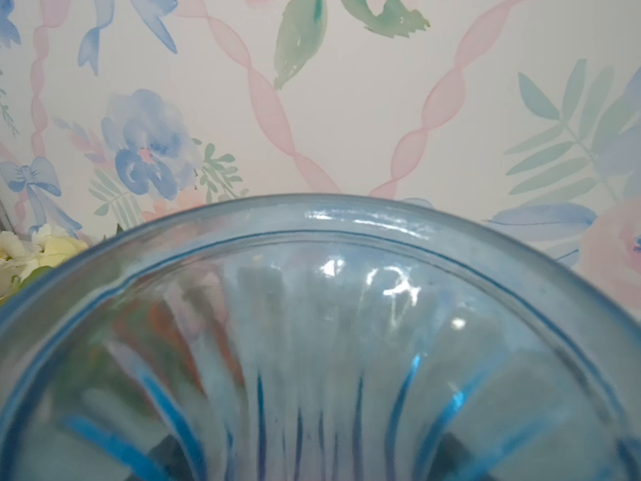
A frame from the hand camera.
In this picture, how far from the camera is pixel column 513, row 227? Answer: It's 36.5 cm away.
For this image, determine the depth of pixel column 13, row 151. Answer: Estimated at 57.7 cm.
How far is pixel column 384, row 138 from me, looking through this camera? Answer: Its depth is about 37.1 cm.
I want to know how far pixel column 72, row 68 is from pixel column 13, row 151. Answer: It comes to 21.8 cm.
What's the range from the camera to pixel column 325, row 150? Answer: Its depth is about 39.8 cm.
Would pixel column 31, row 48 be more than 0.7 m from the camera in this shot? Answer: No
